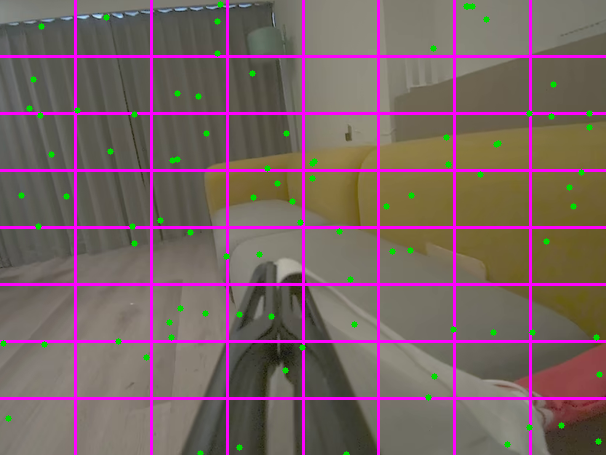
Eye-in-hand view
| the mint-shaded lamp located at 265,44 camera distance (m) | 2.93 |
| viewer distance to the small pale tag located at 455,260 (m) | 1.04 |
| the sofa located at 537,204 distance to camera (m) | 0.78 |
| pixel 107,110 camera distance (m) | 3.15 |
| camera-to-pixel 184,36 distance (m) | 3.27 |
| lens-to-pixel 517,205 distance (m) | 0.83 |
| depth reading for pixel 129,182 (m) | 3.29 |
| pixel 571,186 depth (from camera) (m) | 0.71 |
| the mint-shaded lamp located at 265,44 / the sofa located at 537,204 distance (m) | 2.72 |
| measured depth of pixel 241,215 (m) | 2.18 |
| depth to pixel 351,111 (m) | 2.24 |
